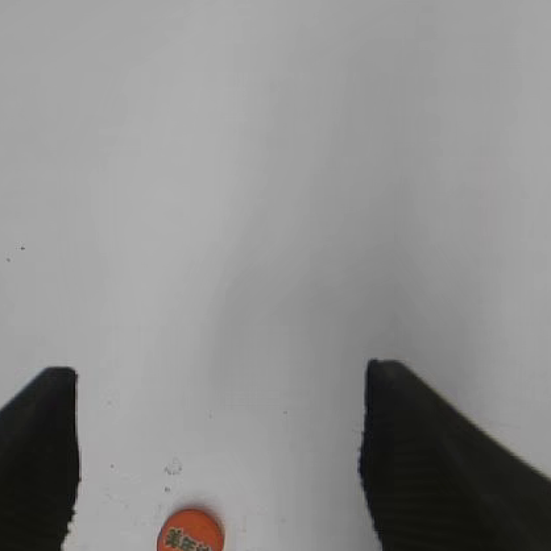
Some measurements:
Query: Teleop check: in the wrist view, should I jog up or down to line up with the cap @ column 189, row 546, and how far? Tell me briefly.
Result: Around 148 millimeters down, I think.
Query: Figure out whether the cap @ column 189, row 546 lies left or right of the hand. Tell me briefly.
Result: Left, I think.
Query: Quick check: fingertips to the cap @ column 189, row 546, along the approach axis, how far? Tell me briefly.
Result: About 110 millimeters.
